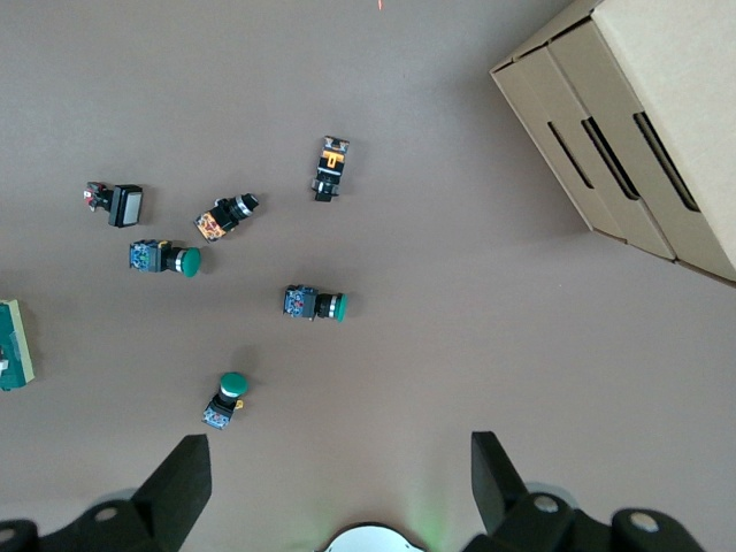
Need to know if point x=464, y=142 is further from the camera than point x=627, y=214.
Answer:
yep
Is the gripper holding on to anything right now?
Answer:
No, its two dark fingers are open and nothing is between them.
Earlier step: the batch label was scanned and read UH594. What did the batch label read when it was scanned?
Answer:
UH594
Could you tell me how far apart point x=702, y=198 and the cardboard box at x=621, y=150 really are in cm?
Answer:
7.5 cm
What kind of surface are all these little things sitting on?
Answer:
They are on a plain, smooth greyish surface.
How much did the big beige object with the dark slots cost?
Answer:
Can't tell from the photo.
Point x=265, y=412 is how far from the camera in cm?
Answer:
65.0 cm
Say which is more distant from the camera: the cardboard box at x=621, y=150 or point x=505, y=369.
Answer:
point x=505, y=369
